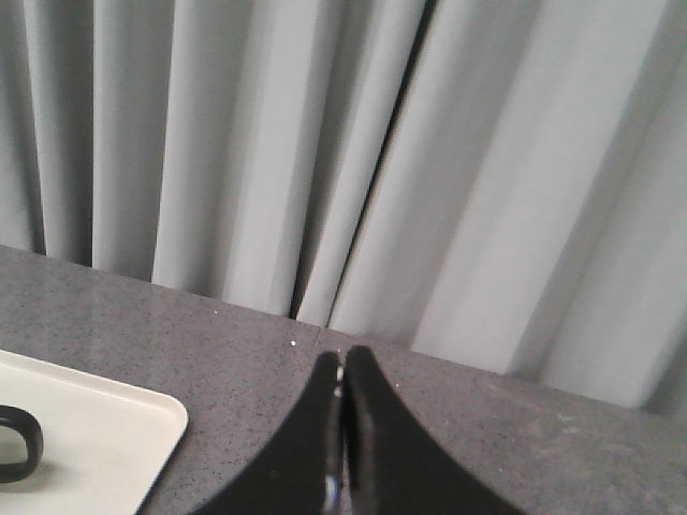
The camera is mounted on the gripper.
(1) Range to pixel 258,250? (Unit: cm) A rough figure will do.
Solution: It's about 67 cm away.
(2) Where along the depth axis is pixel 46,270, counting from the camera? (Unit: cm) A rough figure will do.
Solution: 67 cm.
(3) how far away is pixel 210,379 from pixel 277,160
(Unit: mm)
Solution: I'd say 254 mm.
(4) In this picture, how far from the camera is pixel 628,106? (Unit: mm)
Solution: Approximately 545 mm.
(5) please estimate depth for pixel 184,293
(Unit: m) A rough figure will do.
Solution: Roughly 0.69 m.
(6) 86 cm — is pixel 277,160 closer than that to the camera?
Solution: yes
